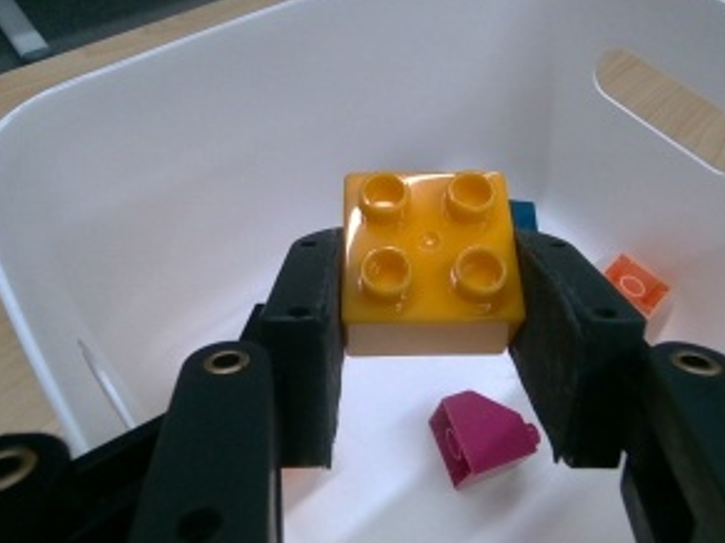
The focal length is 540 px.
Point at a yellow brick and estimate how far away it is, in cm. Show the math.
Position in the image: (429, 275)
Edges: (432, 175), (432, 352)
Span in pixels = 352 − 175 = 177 px
Physical span ≈ 3.4 cm
Distance from the camera = focal length × physical span ÷ span in pixels = 540 × 3.4 ÷ 177 = 10.4 cm
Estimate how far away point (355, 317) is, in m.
0.091
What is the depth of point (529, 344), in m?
0.090
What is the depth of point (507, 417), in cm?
21.8
